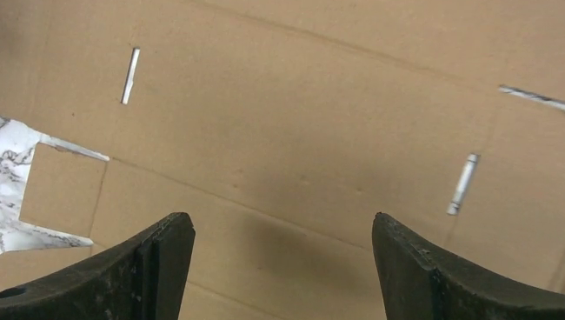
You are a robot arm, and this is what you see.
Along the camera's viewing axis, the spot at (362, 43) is 7.0 in out.
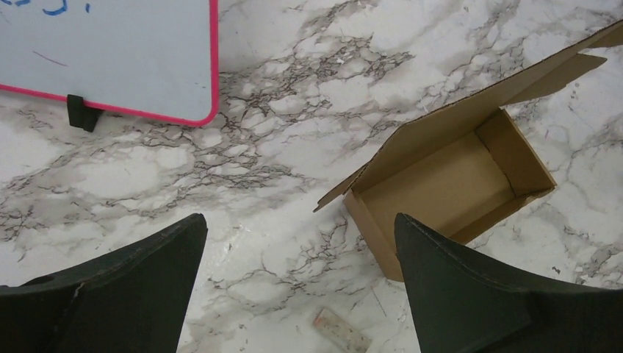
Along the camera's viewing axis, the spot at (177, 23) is 10.1 in out.
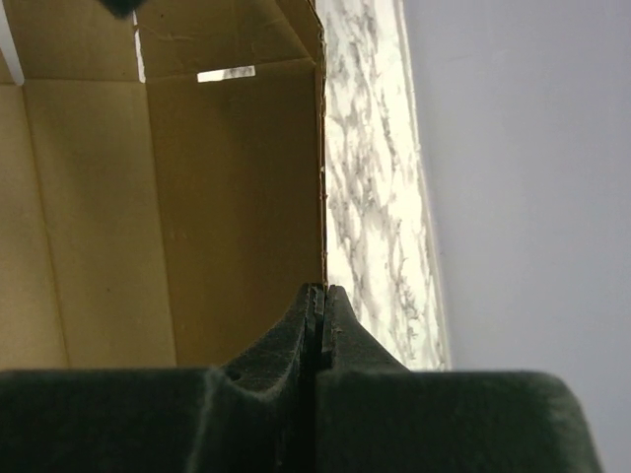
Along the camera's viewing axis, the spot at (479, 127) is 22.4 in out.
